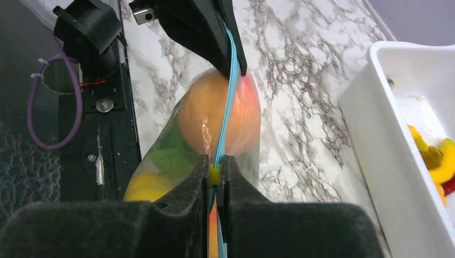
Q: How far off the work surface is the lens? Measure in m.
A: 0.413m
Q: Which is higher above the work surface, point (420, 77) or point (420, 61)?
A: Point (420, 61)
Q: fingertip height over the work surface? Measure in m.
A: 0.270m
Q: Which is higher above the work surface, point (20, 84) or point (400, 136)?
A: Point (400, 136)
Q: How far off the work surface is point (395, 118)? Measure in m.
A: 0.144m
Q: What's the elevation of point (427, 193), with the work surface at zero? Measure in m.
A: 0.142m
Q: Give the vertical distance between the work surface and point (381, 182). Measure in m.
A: 0.052m
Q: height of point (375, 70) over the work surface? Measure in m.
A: 0.144m
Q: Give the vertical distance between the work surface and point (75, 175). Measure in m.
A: 0.000m
